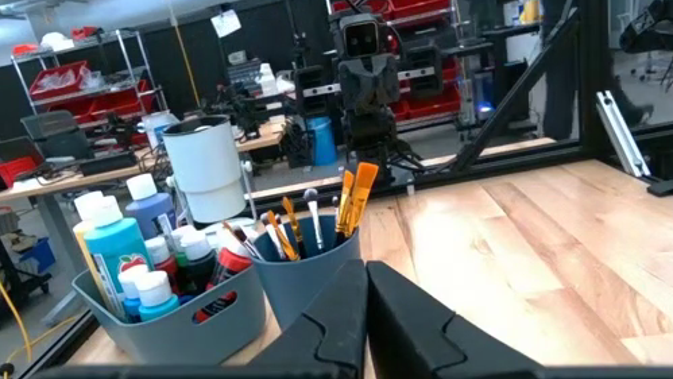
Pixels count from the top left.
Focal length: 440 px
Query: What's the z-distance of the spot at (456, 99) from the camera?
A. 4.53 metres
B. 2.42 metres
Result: A
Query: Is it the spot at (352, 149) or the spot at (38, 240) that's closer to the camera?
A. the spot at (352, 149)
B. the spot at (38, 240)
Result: A
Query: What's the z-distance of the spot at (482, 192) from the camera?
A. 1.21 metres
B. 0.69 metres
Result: B
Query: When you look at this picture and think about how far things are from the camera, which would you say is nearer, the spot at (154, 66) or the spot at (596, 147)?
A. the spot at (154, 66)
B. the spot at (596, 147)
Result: B
